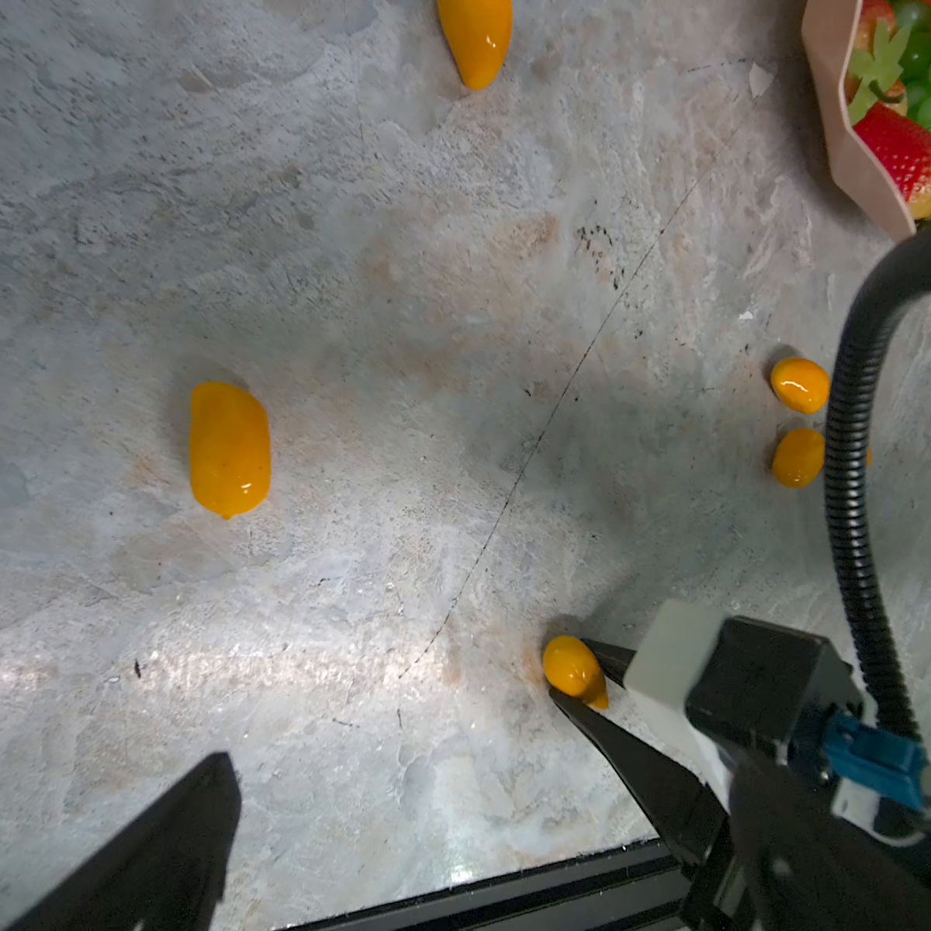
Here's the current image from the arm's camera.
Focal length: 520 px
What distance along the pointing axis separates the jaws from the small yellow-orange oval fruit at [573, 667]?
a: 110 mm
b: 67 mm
a

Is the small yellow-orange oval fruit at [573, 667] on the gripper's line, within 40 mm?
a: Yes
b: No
b

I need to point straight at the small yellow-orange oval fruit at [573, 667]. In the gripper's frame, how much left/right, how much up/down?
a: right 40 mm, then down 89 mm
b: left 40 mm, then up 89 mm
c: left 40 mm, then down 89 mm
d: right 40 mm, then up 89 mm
a

